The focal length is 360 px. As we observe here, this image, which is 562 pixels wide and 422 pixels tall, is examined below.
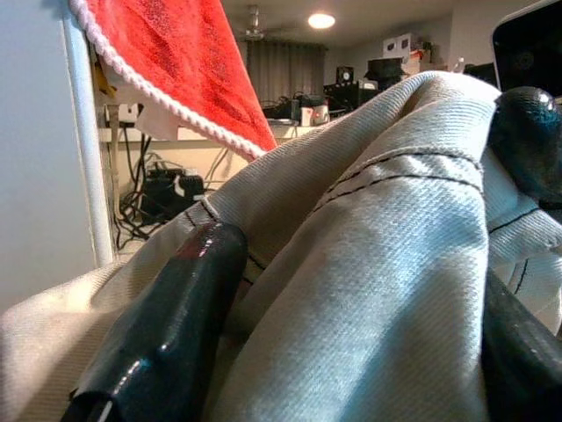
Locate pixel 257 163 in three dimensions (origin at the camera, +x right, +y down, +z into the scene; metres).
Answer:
(-0.008, -0.015, 0.109)

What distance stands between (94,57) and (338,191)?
0.857ft

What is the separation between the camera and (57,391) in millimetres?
74

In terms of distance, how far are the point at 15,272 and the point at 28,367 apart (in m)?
0.193

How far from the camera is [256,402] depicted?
0.176 feet

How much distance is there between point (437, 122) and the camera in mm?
72

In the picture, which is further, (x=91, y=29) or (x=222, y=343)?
(x=91, y=29)

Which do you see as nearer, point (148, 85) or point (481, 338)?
point (481, 338)

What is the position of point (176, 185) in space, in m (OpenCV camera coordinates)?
(-0.238, -0.061, 0.801)

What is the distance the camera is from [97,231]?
0.251 metres

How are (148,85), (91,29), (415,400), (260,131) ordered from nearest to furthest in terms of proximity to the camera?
1. (415,400)
2. (91,29)
3. (148,85)
4. (260,131)

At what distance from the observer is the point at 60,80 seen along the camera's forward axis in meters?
0.230

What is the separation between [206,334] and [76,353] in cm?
3.7

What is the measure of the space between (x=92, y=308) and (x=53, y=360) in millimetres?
24

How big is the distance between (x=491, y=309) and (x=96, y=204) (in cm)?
25.0

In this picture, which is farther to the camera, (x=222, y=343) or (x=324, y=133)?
(x=324, y=133)

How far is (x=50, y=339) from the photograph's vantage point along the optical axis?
84mm

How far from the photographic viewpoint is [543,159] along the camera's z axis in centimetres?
8.4

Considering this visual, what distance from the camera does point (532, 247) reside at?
3.53 inches

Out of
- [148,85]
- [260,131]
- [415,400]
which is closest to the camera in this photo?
[415,400]

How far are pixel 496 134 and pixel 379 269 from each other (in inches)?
2.23

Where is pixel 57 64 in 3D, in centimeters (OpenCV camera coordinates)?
(-14.5, -9.5, 22.9)

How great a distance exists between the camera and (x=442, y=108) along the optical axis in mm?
76
